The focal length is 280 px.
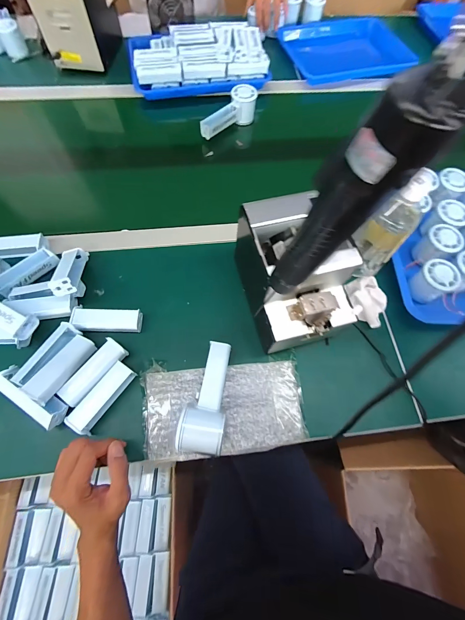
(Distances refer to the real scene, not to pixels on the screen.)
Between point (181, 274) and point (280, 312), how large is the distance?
0.199 metres

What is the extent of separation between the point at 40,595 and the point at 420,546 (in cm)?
109.4

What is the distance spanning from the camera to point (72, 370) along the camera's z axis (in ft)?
1.333

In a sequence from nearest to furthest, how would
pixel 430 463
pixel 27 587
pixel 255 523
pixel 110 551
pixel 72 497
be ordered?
pixel 72 497 < pixel 110 551 < pixel 255 523 < pixel 27 587 < pixel 430 463

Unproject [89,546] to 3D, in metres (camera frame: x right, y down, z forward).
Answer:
(-0.175, 0.290, 0.341)

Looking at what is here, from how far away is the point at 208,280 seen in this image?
19.10 inches

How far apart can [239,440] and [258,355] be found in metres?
0.127

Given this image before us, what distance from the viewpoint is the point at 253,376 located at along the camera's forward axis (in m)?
0.430

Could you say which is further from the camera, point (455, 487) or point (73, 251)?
point (455, 487)

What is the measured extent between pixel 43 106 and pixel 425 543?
3.225 metres

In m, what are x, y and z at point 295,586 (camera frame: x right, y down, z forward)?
(0.103, 0.451, 0.454)

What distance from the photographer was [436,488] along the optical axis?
82.8cm

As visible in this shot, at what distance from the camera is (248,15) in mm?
756

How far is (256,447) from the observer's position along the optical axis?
0.389 meters

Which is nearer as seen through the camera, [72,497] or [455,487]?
[72,497]

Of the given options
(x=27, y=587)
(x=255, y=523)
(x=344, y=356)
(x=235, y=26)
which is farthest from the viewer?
(x=235, y=26)

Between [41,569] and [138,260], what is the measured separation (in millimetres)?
689

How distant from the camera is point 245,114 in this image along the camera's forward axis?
63.9 cm

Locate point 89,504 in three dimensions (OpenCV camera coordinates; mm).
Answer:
(-167, 227, 325)

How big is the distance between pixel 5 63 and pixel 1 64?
0.010 meters

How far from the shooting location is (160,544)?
616 millimetres

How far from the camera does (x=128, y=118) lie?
0.814 metres

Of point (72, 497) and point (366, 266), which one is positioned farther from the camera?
point (366, 266)
